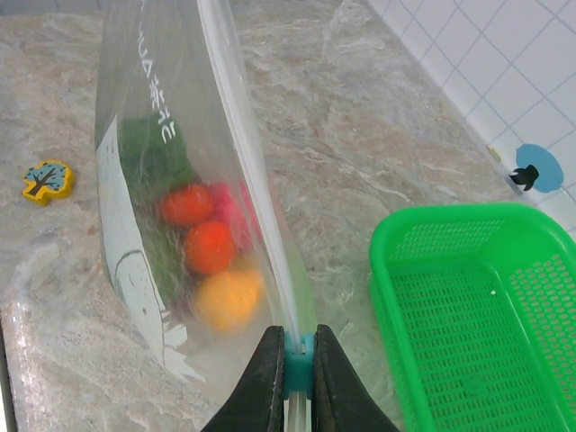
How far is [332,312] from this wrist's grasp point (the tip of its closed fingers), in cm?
33.0

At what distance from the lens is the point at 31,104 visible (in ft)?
1.504

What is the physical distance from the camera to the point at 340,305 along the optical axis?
16.46 inches

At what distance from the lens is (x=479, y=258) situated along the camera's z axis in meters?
0.481

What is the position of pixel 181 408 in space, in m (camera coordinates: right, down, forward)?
(-0.106, 0.184, 0.335)

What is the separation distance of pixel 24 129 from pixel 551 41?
0.732 m

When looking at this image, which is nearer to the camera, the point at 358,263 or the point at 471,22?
the point at 358,263

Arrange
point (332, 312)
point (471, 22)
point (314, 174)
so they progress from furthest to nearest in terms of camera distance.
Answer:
point (471, 22)
point (314, 174)
point (332, 312)

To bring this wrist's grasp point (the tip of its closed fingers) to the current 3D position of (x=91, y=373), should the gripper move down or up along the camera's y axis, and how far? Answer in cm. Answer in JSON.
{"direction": "down", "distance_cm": 11.5}

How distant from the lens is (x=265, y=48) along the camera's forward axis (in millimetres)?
612

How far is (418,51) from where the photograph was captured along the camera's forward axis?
2.332 feet

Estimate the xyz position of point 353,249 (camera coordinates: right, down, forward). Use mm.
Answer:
(80, 43, 458)

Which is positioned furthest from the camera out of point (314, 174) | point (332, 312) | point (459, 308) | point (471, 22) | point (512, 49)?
point (471, 22)

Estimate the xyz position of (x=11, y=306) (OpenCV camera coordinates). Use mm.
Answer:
(-278, 89, 345)

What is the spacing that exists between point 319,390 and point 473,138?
2.207 ft

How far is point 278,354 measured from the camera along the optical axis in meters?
0.075

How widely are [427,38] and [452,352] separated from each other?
58.1 cm

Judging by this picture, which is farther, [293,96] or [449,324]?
[293,96]

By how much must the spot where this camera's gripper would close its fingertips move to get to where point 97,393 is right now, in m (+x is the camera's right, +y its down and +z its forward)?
(-0.184, 0.131, 0.231)

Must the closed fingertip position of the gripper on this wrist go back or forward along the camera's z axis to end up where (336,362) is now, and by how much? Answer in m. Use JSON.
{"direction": "back", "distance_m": 0.024}

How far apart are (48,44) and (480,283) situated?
2.302 feet

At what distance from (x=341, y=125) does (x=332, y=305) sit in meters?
0.290

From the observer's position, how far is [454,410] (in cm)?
38.4

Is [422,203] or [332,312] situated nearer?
[332,312]

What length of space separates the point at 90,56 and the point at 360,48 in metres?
0.466

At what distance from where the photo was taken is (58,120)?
0.456 metres

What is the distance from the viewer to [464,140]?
0.608 metres
